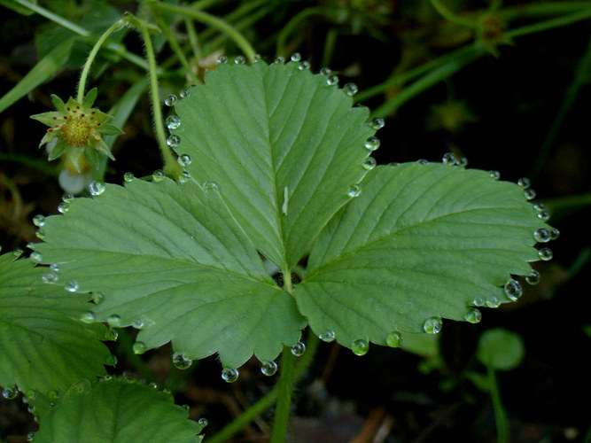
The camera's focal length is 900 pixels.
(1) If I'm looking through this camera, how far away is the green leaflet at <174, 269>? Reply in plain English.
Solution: Close to 10.8 cm.
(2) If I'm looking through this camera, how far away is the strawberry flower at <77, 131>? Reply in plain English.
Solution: Close to 11.9 cm.
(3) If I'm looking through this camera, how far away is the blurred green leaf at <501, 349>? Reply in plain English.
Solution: Close to 15.9 cm.
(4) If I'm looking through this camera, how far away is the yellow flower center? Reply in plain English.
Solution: Close to 11.9 cm.
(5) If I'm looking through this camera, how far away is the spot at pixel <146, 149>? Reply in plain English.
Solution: Close to 16.7 cm.
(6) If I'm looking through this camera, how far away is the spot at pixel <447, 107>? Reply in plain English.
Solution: Close to 17.3 cm.
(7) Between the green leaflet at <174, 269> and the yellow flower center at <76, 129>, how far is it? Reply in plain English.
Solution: About 2.5 cm, straight-line.
